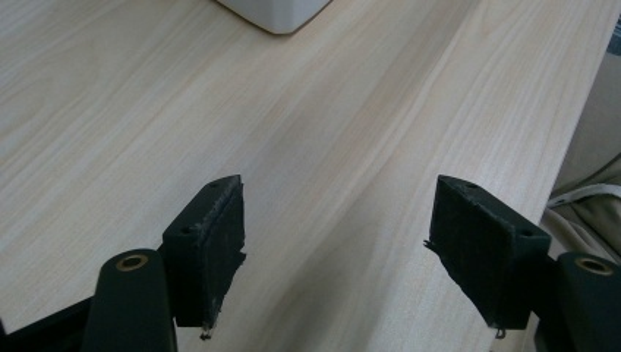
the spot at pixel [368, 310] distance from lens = 0.136 meters.
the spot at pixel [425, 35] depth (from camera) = 0.192 meters.
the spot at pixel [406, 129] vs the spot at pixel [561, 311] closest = The spot at pixel [561, 311].
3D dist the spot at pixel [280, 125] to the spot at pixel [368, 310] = 0.097 meters.
